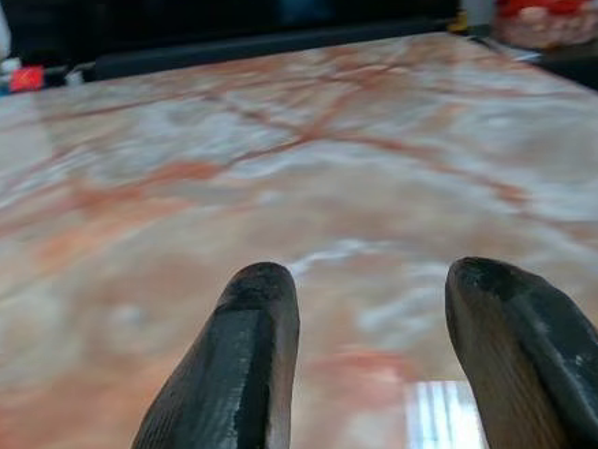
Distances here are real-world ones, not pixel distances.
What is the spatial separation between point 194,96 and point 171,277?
0.404m

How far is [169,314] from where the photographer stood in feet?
1.022

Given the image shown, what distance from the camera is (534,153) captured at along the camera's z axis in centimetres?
44.8

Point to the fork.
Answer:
(443,441)

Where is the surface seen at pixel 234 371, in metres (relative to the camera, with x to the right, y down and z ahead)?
(-0.008, 0.018, 0.066)

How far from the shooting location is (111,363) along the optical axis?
0.282m

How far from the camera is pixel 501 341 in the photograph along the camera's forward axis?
7.7cm

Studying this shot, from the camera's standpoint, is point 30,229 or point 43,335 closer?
point 43,335

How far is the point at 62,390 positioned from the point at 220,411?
0.793 feet

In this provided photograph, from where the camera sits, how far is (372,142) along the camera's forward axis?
498 mm

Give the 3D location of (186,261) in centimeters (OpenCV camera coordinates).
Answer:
(-7.3, 2.4, 35.7)

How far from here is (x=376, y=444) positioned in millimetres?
224

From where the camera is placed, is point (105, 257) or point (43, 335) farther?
point (105, 257)

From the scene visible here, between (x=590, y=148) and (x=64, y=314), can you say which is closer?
(x=64, y=314)

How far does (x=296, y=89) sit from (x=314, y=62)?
150mm

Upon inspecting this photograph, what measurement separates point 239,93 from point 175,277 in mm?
383

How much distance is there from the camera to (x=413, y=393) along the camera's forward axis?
0.244m

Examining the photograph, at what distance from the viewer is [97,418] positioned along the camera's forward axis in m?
0.251
